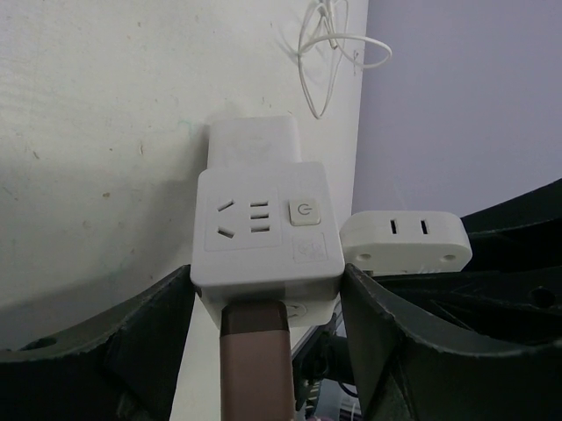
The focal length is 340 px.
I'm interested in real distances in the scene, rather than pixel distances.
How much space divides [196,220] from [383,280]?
0.089 meters

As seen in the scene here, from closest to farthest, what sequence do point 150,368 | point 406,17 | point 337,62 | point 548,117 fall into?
point 150,368 → point 337,62 → point 548,117 → point 406,17

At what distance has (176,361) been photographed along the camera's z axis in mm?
121

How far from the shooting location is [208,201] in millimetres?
147

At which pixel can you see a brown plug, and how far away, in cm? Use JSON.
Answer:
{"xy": [255, 368], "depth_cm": 12.0}

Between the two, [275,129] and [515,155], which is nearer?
[275,129]

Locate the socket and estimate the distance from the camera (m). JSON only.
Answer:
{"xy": [263, 228], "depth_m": 0.139}

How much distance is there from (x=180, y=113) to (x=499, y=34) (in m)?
0.743

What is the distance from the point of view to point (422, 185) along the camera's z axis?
2.390 feet

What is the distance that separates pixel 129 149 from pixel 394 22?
0.755 metres

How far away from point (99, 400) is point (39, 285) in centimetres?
7.6

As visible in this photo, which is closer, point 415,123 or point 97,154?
point 97,154

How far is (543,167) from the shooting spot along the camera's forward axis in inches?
25.83

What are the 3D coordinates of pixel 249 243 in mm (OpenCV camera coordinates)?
(-14, 12, 134)

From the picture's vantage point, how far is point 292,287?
0.433 ft

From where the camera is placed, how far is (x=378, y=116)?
75.0cm

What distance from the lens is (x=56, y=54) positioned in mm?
123

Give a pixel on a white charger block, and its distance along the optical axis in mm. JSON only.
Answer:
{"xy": [253, 143], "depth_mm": 190}

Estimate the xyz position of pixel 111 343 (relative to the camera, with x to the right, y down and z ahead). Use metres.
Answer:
(-0.039, 0.029, 0.076)

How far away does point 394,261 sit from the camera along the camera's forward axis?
0.490 feet
